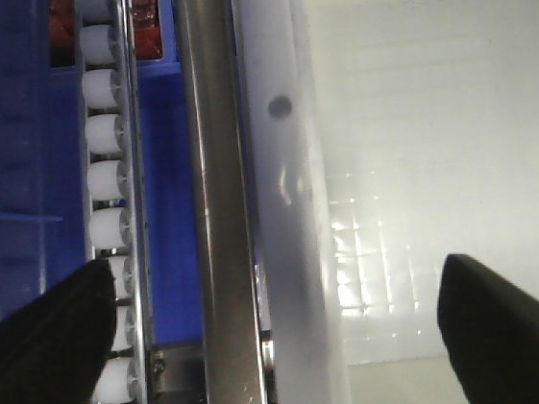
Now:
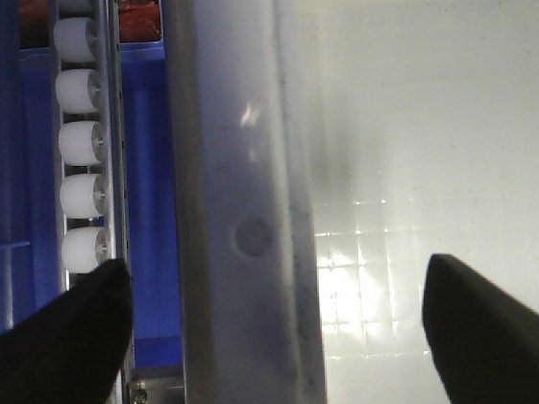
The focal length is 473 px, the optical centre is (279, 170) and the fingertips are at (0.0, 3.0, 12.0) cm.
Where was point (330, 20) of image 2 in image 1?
[319, 20]
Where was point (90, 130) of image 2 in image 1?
[112, 121]
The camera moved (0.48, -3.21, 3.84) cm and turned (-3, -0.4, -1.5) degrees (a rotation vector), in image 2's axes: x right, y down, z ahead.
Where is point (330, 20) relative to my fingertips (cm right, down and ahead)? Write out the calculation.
Same point in image 1: (319, 20)
Lens distortion: small
Corrected for the turn = (319, 20) rotated by (3, 0.4, 1.5) degrees = (327, -7)
Parallax in y = -7 - 20 = -27 px
Pixels from centre = -7 - 170 = -177 px
Depth = (focal length * move down - pixels from centre * move ahead) / parallax = (473 * (-3.21) - (-177) * 3.84) / (-27) = (-1518.33 - (-679.68)) / (-27) = -838.65 / (-27) = 31.1 cm
Right of the camera = (x - centre x) * depth / focal length = (330 - 279) * 31.1 / 473 = 3.4 cm
Down from the camera = (y - centre y) * depth / focal length = (20 - 170) * 31.1 / 473 = -9.9 cm
Offset = (right, down, depth) - fingertips = (3.4, -9.9, 31.1) - (0.0, 3.0, 12.0) = (3.4, -12.9, 19.1) cm
Between the fingers? no
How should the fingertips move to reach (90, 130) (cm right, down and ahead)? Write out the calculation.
Same point in image 1: (112, 121)
Lens distortion: small
Corrected for the turn = (112, 121) rotated by (3, 0.4, 1.5) degrees = (116, 92)
Parallax in y = 92 - 130 = -38 px
Pixels from centre = 92 - 170 = -78 px
Depth = (focal length * move down - pixels from centre * move ahead) / parallax = (473 * (-3.21) - (-78) * 3.84) / (-38) = (-1518.33 - (-299.52)) / (-38) = -1218.81 / (-38) = 32.1 cm
Right of the camera = (x - centre x) * depth / focal length = (90 - 279) * 32.1 / 473 = -12.8 cm
Down from the camera = (y - centre y) * depth / focal length = (130 - 170) * 32.1 / 473 = -2.7 cm
Offset = (right, down, depth) - fingertips = (-12.8, -2.7, 32.1) - (0.0, 3.0, 12.0) = (-12.8, -5.7, 20.1) cm
Between the fingers? no
